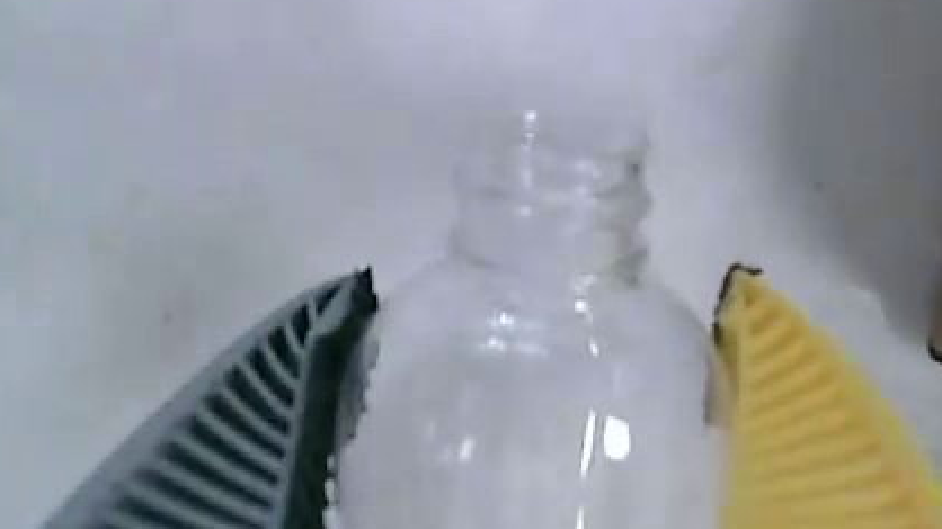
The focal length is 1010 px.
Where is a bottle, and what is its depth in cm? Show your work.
Position in the image: (532, 460)
Edge pixels: (354, 392), (723, 416)
Size in pixels = √((723 - 354)² + (416 - 392)²) = 370 px
Physical size ≈ 4.1 cm
Depth = focal length × physical size / size in pixels = 1010 × 4.1 / 370 = 11.2 cm
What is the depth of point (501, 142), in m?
0.155
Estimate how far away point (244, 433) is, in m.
0.100
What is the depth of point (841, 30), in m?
0.160
